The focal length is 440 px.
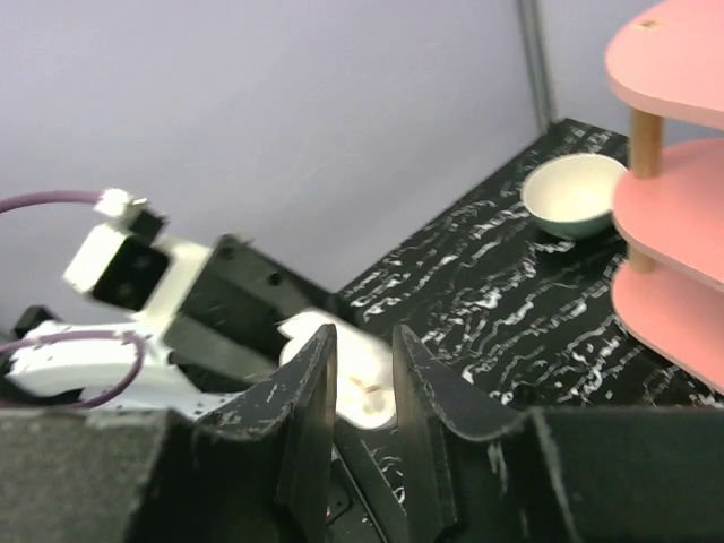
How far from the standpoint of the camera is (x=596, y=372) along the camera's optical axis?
0.57 m

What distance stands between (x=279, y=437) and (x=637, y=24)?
0.48 meters

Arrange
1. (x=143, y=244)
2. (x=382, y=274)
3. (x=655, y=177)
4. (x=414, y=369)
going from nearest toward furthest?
(x=414, y=369) → (x=143, y=244) → (x=655, y=177) → (x=382, y=274)

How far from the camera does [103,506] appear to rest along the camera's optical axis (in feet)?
0.10

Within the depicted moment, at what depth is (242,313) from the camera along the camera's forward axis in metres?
0.27

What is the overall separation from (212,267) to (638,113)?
1.404 ft

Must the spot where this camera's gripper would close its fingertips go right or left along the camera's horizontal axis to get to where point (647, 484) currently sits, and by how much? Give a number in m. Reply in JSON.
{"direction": "right", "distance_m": 0.021}

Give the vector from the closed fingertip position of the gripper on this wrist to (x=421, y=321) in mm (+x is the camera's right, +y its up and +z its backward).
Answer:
(93, -56, -587)

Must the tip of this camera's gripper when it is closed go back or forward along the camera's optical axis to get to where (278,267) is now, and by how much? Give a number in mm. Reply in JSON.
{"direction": "forward", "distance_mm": 117}

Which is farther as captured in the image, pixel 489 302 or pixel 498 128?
pixel 498 128

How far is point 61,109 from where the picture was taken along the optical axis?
0.57m

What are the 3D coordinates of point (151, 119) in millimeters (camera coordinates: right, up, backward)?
(-302, 220, -617)

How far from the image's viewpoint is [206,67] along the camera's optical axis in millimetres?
615

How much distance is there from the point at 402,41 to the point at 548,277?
1.470 feet

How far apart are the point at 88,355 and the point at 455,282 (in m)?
0.54

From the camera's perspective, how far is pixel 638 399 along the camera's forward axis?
1.733 feet

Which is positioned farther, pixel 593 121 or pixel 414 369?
pixel 593 121

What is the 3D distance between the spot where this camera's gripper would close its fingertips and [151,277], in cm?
16.7

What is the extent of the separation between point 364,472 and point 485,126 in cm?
67.6

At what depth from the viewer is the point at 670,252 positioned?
1.375ft

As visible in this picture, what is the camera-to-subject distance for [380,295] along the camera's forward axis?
81.2 centimetres

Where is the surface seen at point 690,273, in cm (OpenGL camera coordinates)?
(30.2, 0.3, -40.8)

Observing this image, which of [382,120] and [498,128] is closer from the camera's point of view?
[382,120]

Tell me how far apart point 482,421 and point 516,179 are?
86.0 centimetres

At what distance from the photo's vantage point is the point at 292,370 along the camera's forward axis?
0.335ft

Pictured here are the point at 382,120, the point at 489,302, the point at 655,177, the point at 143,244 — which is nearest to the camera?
the point at 143,244

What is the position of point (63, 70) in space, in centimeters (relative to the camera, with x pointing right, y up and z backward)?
(-37.8, 25.7, -54.7)
